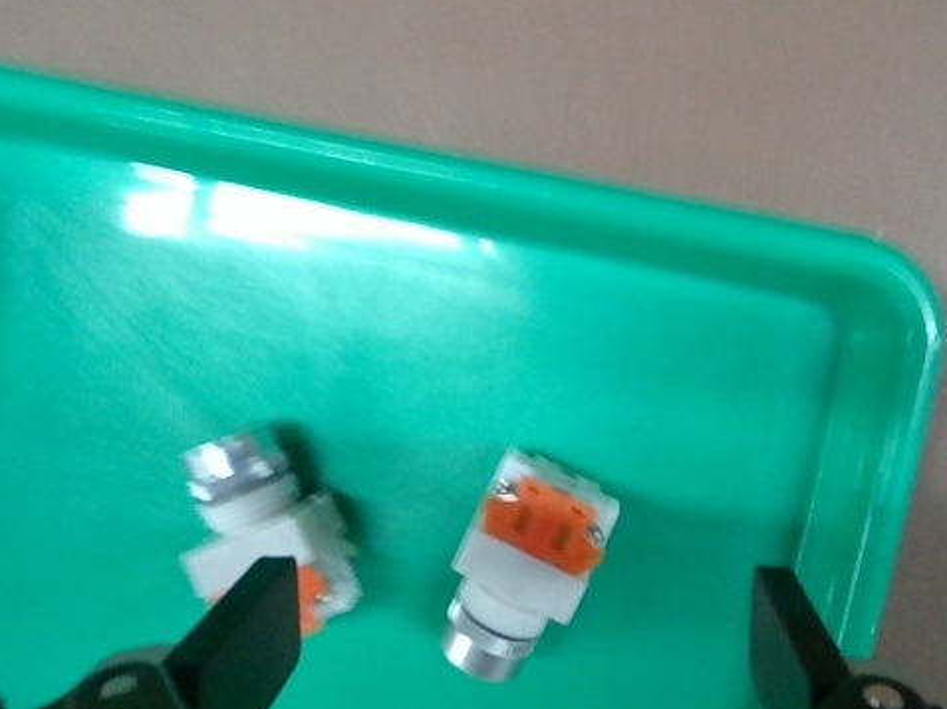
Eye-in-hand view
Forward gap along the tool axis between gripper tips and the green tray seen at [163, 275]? 0.093 m
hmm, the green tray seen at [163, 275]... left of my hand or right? left
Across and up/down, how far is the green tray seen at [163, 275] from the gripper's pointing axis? left by 0.124 m; up by 0.069 m
